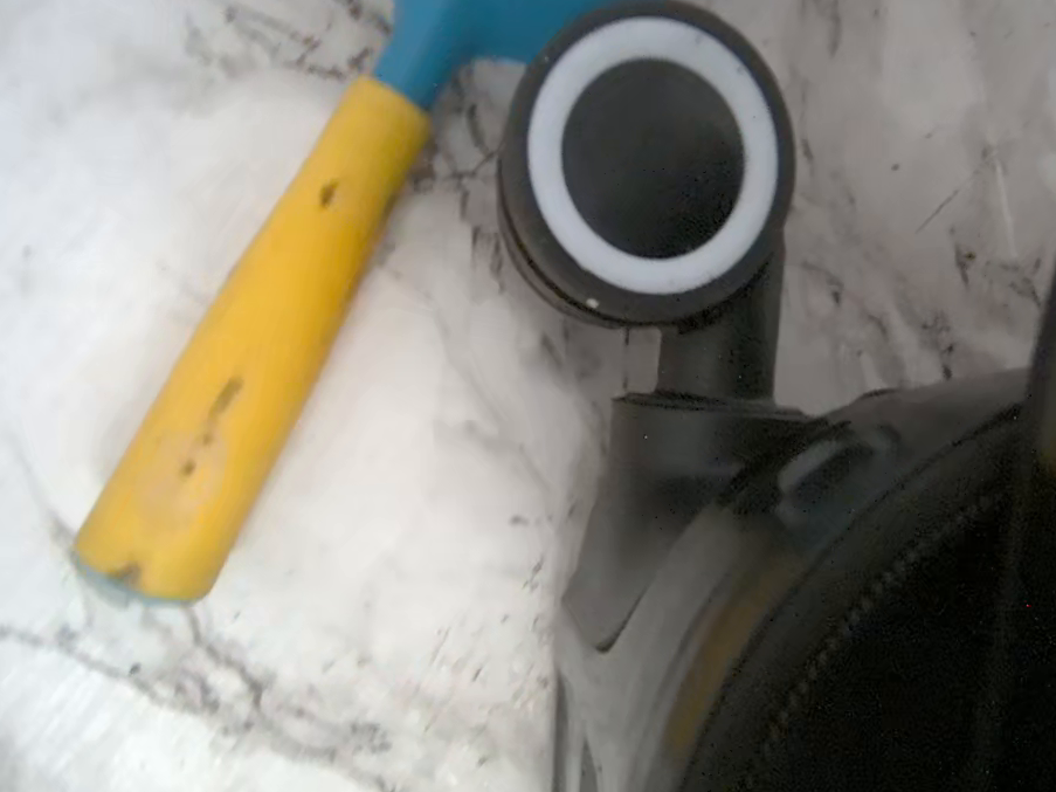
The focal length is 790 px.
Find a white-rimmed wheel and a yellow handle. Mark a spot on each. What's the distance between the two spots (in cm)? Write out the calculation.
White-rimmed wheel: pixel (655, 259), depth ≈ 12.7 cm
Yellow handle: pixel (164, 522), depth ≈ 14.3 cm
Difference in the image plane ≈ 9.8 cm
Depth difference = 14.3 − 12.7 = 1.6 cm
Straight-line distance = √(difference in the image plane² + depth difference²) = √(9.8² + 1.6²) = 9.9 cm
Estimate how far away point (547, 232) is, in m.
0.124
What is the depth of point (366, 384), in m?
0.175
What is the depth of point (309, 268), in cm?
14.8
